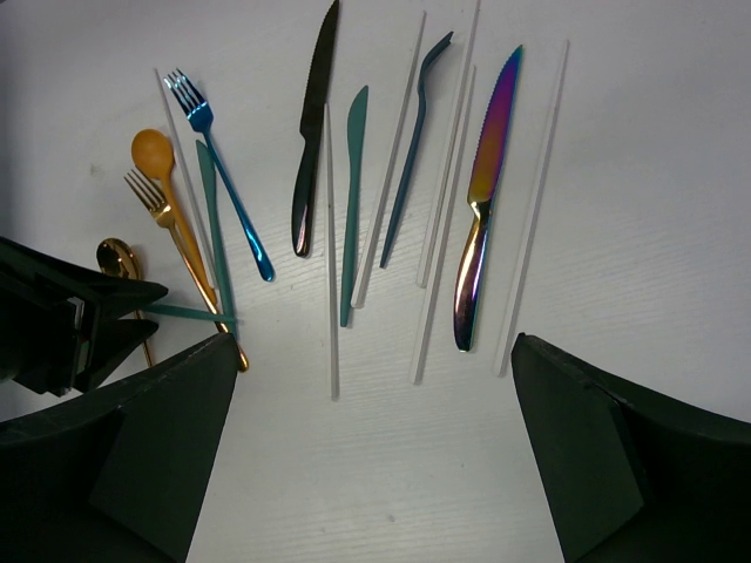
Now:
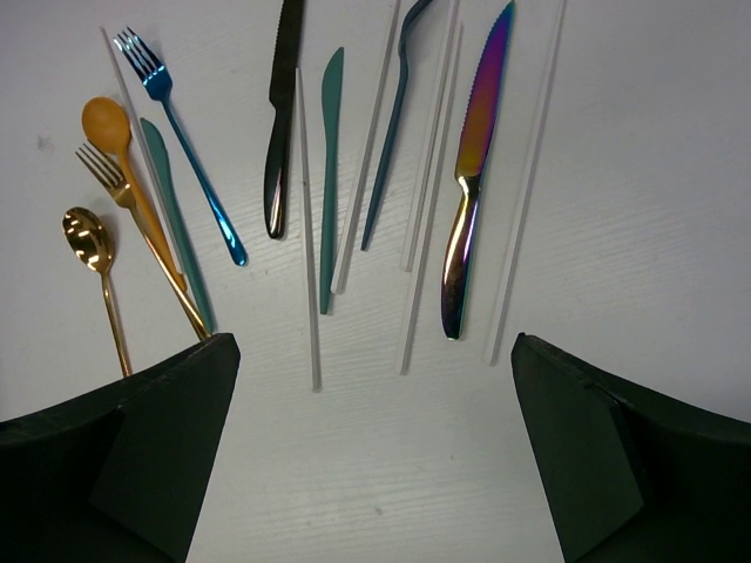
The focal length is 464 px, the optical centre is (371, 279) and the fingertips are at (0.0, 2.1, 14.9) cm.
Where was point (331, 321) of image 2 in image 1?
[350, 334]
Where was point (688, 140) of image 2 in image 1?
[683, 169]
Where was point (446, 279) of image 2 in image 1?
[458, 295]
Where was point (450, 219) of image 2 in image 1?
[462, 240]
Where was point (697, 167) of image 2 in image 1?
[693, 193]
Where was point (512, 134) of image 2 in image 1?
[520, 163]
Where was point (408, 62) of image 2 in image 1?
[426, 99]
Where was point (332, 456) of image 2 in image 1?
[347, 463]
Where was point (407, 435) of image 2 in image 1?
[420, 444]
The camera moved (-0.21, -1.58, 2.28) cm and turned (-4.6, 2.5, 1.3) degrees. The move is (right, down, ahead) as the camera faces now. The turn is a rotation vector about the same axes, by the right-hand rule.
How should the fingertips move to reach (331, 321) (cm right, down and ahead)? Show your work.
In image 1: (350, 334)
Lens distortion: small
Without the rotation = (350, 334) rotated by (4.6, -2.5, -1.3) degrees = (331, 297)
Disparity in y = 297 - 321 = -24 px
Pixels from centre = 297 - 279 = 18 px
Depth = (focal length * move down - pixels from centre * move ahead) / disparity = (464 * (-1.58) - 18 * 2.28) / (-24) = (-733.12 - 41.04) / (-24) = -774.16 / (-24) = 32.3 cm
Right of the camera = (x - centre x) * depth / focal length = (331 - 371) * 32.3 / 464 = -2.8 cm
Down from the camera = (y - centre y) * depth / focal length = (321 - 279) * 32.3 / 464 = 2.9 cm
Offset = (right, down, depth) - fingertips = (-2.8, 2.9, 32.3) - (0.0, 2.1, 14.9) = (-2.8, 0.8, 17.4) cm
Between the fingers? no
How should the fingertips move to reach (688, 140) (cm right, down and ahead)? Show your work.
In image 1: (683, 169)
Lens distortion: small
Without the rotation = (683, 169) rotated by (4.6, -2.5, -1.3) degrees = (658, 126)
Disparity in x = 658 - 688 = -30 px
Pixels from centre = 658 - 371 = 287 px
Depth = (focal length * move right - pixels from centre * move ahead) / disparity = (464 * (-0.21) - 287 * 2.28) / (-30) = (-97.44 - 654.36) / (-30) = -751.8 / (-30) = 25.1 cm
Right of the camera ≈ 17.4 cm
Down from the camera ≈ -7.6 cm
Offset = (right, down, depth) - fingertips = (17.4, -7.6, 25.1) - (0.0, 2.1, 14.9) = (17.4, -9.7, 10.2) cm
Between the fingers? no
